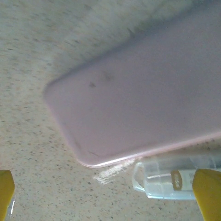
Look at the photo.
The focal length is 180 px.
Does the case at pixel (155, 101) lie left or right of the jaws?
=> right
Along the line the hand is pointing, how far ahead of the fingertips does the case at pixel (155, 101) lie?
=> 0.06 metres
